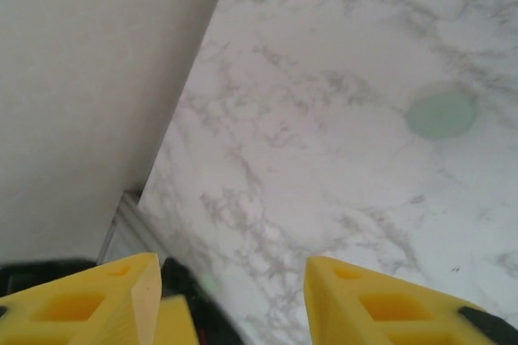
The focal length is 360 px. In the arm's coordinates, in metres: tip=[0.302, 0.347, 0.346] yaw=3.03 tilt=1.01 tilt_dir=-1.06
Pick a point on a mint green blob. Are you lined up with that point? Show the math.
Mint green blob: pixel (442, 114)
Spot straight below the gripper: (480, 252)
Error right in the image ≈ -0.009 m
Error up in the image ≈ 0.137 m
Image right, in the arm's axes = (cos(yaw), sin(yaw)) = (cos(3.03), sin(3.03)) = (-0.994, 0.111)
Image up, in the arm's axes = (-sin(yaw), cos(yaw)) = (-0.111, -0.994)
Move = error right × image right + error up × image up = -0.009 × (-0.994, 0.111) + 0.137 × (-0.111, -0.994) = (-0.006, -0.137) m
Goal = tip + move = (0.302, 0.347) + (-0.006, -0.137) = (0.296, 0.210) m
Distance to move = √((-0.006)² + (-0.137)²) = 0.137 m
Lined up (within 0.02 m)? 0.137 ≥ 0.02, so no
